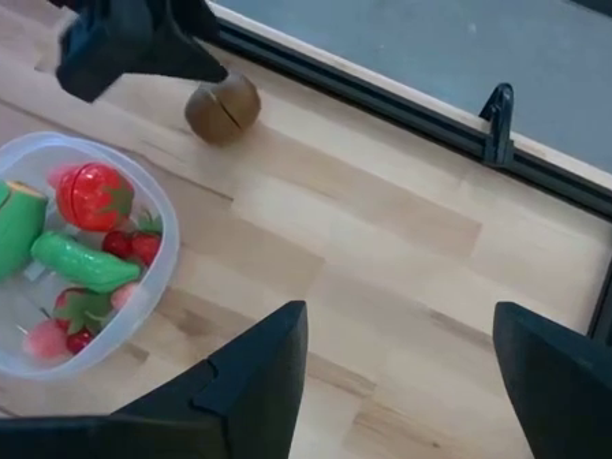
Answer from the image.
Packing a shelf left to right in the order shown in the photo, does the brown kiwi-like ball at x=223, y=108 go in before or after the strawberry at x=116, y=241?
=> after
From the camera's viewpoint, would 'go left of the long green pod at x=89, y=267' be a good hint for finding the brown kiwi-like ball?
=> no
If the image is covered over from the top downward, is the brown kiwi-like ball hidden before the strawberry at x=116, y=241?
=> yes
